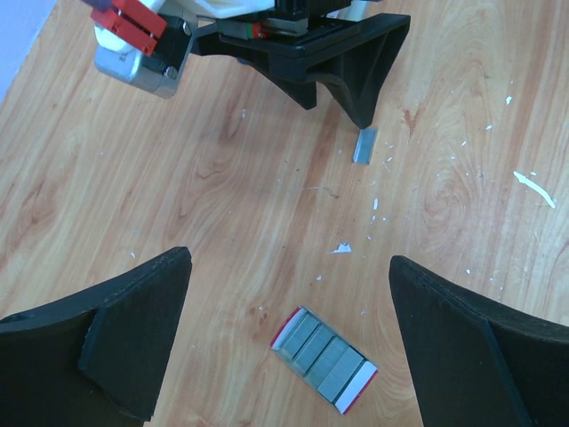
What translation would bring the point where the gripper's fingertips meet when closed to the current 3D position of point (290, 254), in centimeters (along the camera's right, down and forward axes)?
(0.1, 1.1, 12.4)

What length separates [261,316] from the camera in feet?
0.87

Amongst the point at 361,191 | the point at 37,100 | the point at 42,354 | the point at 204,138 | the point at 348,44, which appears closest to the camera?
the point at 42,354

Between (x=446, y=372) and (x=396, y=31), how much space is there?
198mm

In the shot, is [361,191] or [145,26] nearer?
[145,26]

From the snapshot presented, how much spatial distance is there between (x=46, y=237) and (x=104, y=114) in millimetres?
146

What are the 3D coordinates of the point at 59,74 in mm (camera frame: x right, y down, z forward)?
(-288, -177, 428)

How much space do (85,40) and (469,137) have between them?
0.46 meters

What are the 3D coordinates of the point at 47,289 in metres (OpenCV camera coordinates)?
(-0.236, 0.071, 0.335)

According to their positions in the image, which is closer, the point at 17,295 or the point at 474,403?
the point at 474,403

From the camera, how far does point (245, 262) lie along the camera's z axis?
0.927 ft

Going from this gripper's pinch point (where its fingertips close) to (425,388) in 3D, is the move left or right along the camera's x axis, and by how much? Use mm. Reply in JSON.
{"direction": "right", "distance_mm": 43}

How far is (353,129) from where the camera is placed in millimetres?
289

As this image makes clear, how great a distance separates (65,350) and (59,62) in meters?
0.49

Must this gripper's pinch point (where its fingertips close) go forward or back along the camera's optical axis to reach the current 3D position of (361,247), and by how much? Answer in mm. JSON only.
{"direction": "forward", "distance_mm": 109}

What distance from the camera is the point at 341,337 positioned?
239 mm

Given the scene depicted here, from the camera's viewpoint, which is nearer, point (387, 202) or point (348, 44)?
point (348, 44)

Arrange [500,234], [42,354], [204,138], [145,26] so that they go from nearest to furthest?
[42,354] → [145,26] → [500,234] → [204,138]

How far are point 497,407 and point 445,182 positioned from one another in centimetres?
20.7

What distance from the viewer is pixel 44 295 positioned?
0.33 metres

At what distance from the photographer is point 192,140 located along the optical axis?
33.5 centimetres

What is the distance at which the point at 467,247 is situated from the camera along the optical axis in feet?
0.78

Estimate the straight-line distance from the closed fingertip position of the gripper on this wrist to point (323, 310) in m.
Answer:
0.12

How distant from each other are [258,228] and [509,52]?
0.24 metres

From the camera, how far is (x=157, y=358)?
0.12m

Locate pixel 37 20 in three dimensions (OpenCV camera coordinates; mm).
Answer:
(-339, -265, 463)

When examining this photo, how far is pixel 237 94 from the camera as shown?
1.100 feet
